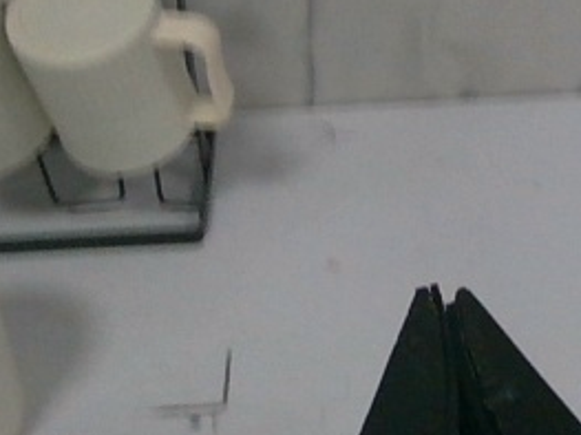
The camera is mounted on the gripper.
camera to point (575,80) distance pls about 629mm
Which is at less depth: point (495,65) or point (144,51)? point (144,51)
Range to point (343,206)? about 549mm
